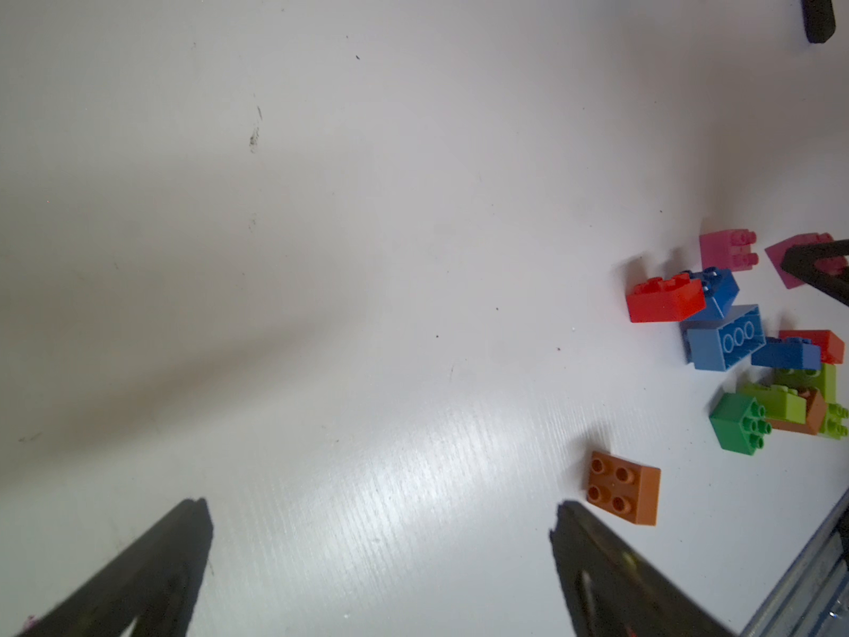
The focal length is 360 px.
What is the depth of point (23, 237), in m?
0.130
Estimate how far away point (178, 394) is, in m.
0.147
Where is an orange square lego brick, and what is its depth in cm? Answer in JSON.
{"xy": [622, 483], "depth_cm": 22.2}
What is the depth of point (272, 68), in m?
0.167
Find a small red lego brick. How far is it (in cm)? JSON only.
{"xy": [660, 301], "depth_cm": 23.8}
